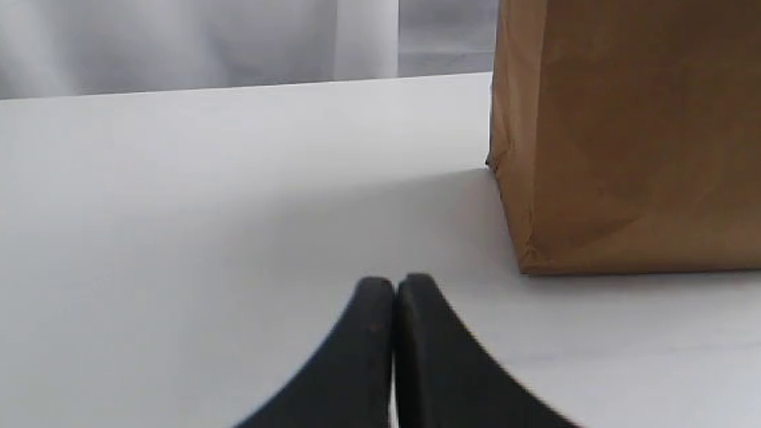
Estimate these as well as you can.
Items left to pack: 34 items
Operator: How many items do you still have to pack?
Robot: 34 items
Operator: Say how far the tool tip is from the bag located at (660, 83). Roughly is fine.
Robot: around 26 centimetres
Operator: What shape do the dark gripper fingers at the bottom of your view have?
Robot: tapered, narrowing toward the tips
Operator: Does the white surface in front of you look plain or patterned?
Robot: plain
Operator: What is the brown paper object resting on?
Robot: a white tabletop
